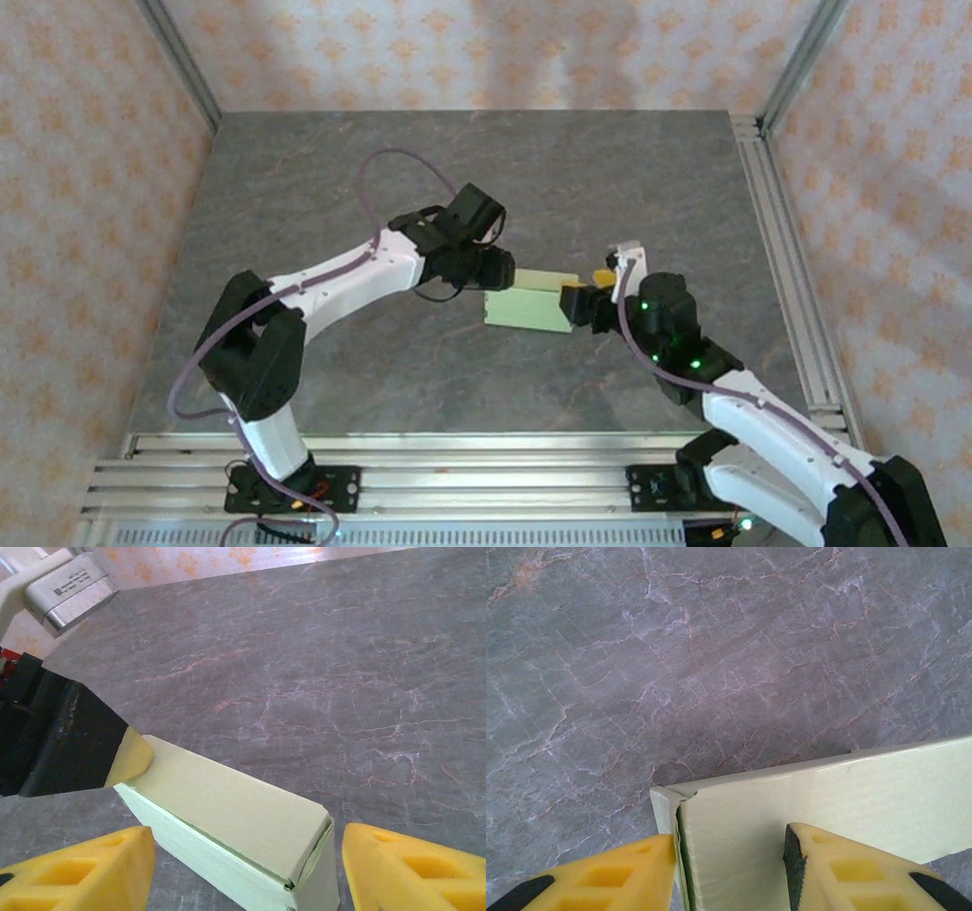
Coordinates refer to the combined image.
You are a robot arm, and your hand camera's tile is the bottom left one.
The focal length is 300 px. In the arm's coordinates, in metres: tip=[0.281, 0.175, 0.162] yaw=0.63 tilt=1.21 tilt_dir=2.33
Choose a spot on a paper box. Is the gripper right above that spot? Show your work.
Paper box: pixel (229, 808)
Going straight down, the gripper lands at: (279, 873)
Offset right in the picture ≈ -0.025 m
Offset up in the picture ≈ 0.034 m
Picture right, in the arm's axes = (cos(yaw), sin(yaw)) = (cos(0.63), sin(0.63)) = (0.808, 0.589)
Picture up, in the arm's axes = (-sin(yaw), cos(yaw)) = (-0.589, 0.808)
Move = offset right × picture right + offset up × picture up = -0.025 × (0.808, 0.589) + 0.034 × (-0.589, 0.808) = (-0.040, 0.013) m
New position = tip + move = (0.281, 0.175) + (-0.040, 0.013) = (0.241, 0.188) m
Distance to move = √((-0.040)² + 0.013²) = 0.042 m
Lined up (within 0.02 m)? 0.042 ≥ 0.02, so no
